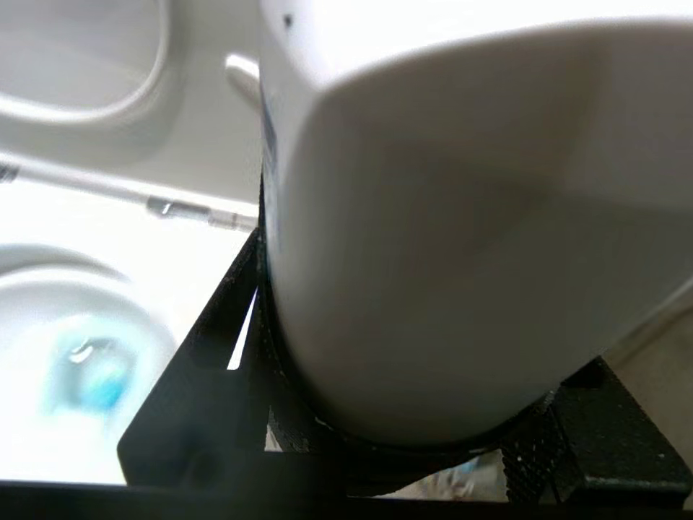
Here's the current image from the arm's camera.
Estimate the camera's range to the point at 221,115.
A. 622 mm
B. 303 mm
B.
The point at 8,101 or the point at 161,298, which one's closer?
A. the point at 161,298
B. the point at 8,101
B.
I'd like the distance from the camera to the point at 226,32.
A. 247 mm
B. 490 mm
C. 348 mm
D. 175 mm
A.
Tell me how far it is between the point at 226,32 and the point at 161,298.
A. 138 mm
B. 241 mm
B.
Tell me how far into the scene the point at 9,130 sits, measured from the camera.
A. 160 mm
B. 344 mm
B.
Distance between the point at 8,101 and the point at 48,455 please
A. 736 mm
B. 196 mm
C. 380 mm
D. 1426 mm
C.
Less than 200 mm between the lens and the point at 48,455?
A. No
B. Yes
A.
